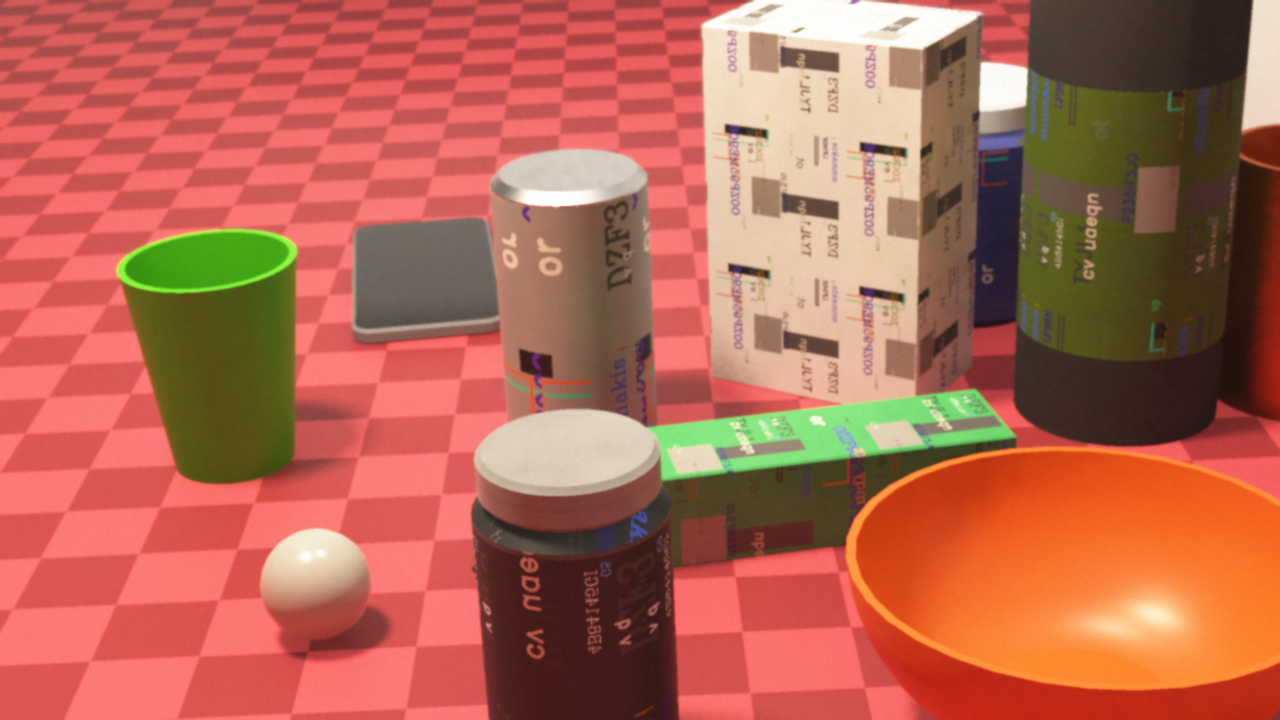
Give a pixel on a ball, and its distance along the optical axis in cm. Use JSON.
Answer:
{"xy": [316, 584], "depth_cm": 66.5}

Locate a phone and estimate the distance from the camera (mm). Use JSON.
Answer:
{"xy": [423, 281], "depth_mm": 993}

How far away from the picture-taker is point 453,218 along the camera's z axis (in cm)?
108.3

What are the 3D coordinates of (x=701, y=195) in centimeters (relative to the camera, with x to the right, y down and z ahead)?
(3.7, -9.8, 112.8)

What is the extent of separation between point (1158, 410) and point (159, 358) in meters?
0.418

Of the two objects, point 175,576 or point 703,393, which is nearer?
point 175,576

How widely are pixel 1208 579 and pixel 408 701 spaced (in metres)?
0.279

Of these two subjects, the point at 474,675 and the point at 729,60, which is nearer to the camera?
the point at 474,675

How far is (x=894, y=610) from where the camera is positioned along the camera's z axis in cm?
64.0

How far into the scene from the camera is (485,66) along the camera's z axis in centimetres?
142.5

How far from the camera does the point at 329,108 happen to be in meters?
1.336

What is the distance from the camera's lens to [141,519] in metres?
0.779

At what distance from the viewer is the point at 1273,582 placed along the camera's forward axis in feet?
2.064

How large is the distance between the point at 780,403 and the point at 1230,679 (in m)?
0.343

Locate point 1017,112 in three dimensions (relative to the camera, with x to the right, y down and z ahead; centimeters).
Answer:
(17.7, -11.6, 88.4)

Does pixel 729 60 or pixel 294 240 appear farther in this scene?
pixel 294 240

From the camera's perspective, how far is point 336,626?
0.673 meters

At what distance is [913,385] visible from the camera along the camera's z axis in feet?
2.715

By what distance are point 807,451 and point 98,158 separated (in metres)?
0.693
